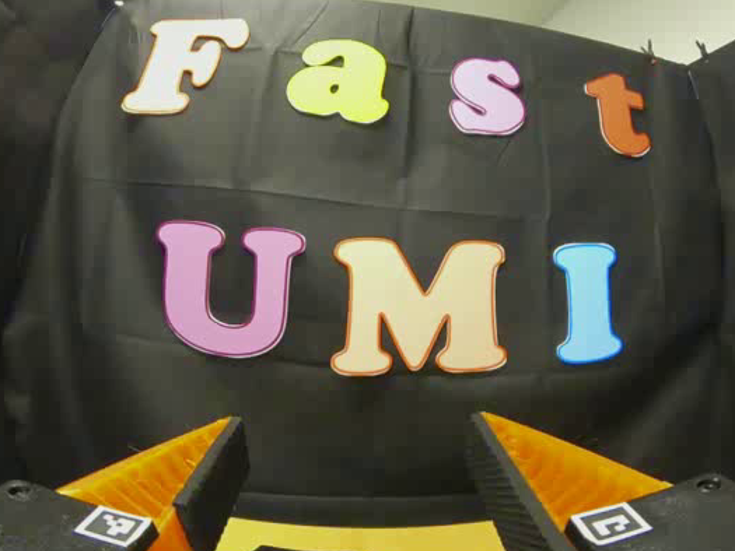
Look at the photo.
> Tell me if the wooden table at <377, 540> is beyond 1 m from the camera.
No.
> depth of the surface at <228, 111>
0.834 m.
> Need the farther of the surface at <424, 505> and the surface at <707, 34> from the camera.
The surface at <707, 34>.
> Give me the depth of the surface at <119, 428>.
0.749 m.
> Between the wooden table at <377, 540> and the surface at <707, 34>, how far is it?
1.781 m.
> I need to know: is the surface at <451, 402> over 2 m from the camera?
No.
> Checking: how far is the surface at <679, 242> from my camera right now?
0.799 m.
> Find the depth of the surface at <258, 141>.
0.829 m.
